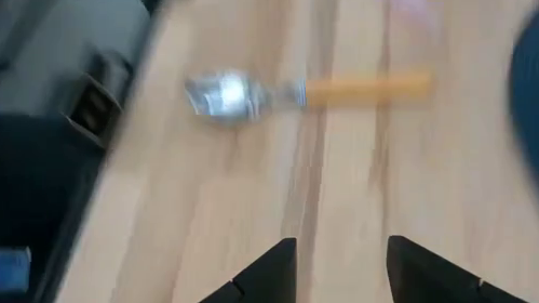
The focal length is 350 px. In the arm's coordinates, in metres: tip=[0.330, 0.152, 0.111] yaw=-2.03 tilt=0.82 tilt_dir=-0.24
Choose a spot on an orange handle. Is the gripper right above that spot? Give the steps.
Orange handle: at (400, 87)
Where the gripper would land: (368, 299)
Error right in the picture ≈ 0.035 m
Error up in the picture ≈ 0.153 m
Picture right, in the arm's axes = (cos(yaw), sin(yaw)) = (cos(-2.03), sin(-2.03)) = (-0.443, -0.896)
Picture up, in the arm's axes = (-sin(yaw), cos(yaw)) = (0.896, -0.443)
Move = error right × picture right + error up × picture up = 0.035 × (-0.443, -0.896) + 0.153 × (0.896, -0.443) = (0.122, -0.099) m
Goal = tip + move = (0.330, 0.152) + (0.122, -0.099) = (0.452, 0.053) m
Length of the move = √(0.122² + (-0.099)²) = 0.157 m
Lined up (within 0.02 m)? 0.157 ≥ 0.02, so no
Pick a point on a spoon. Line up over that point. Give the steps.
Spoon: at (230, 97)
Where the gripper would land: (368, 299)
Error right in the picture ≈ -0.094 m
Error up in the picture ≈ 0.150 m
Picture right, in the arm's axes = (cos(yaw), sin(yaw)) = (cos(-2.03), sin(-2.03)) = (-0.443, -0.896)
Picture up, in the arm's axes = (-sin(yaw), cos(yaw)) = (0.896, -0.443)
Move = error right × picture right + error up × picture up = -0.094 × (-0.443, -0.896) + 0.150 × (0.896, -0.443) = (0.176, 0.018) m
Goal = tip + move = (0.330, 0.152) + (0.176, 0.018) = (0.506, 0.170) m
Length of the move = √(0.176² + 0.018²) = 0.177 m
Lined up before the move (within 0.02 m)? 0.177 ≥ 0.02, so no
